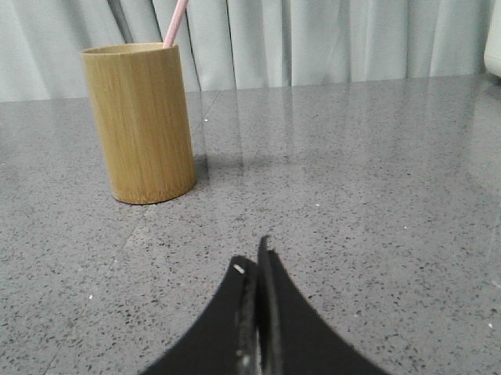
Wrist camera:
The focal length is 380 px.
Prompt: What's the minimum gripper opening that fits around the bamboo holder at (x=141, y=123)? A rough figure will do. Say it as you would aloud.
Response: Eight centimetres.

Prompt: Measure longest side of the bamboo holder at (x=141, y=123). A rough figure will do. Say it as you would aloud.
Response: Fifteen centimetres.

Prompt: Work out how far the worktop at (x=376, y=180) is from the bamboo holder at (x=141, y=123). A rough figure will do. Say it as you would aloud.
Response: Twenty-one centimetres.

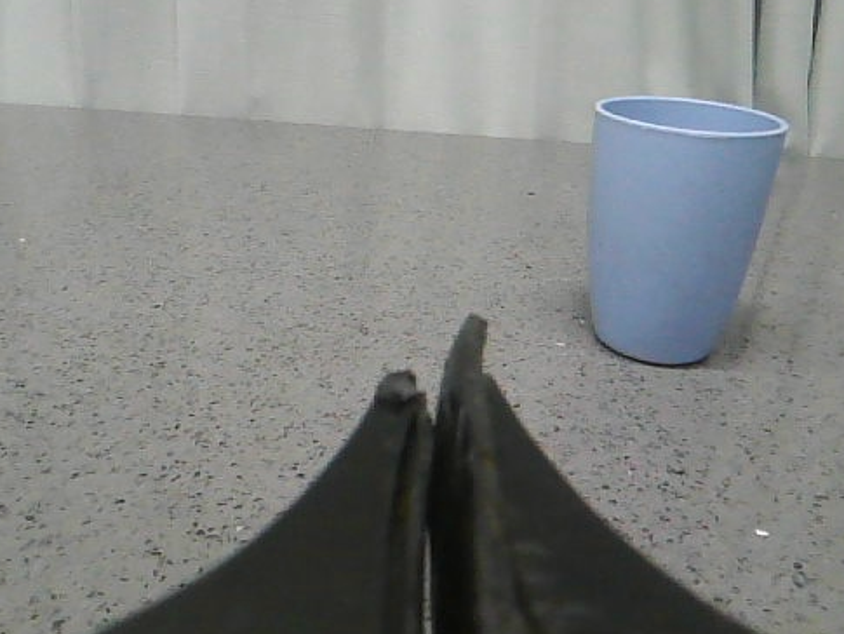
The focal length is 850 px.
Prompt: What's the minimum gripper opening that fits around the blue cup at (x=681, y=227)? A rough figure will do. Say it as you would aloud.
Response: Seven centimetres.

Prompt: Measure longest side of the blue cup at (x=681, y=227). A rough figure will do. Say it as you would aloud.
Response: Twelve centimetres.

Prompt: Work out how far the blue cup at (x=681, y=227) is from the worktop at (x=150, y=316). A rough figure will do. Say it as you would aloud.
Response: Twenty-three centimetres.

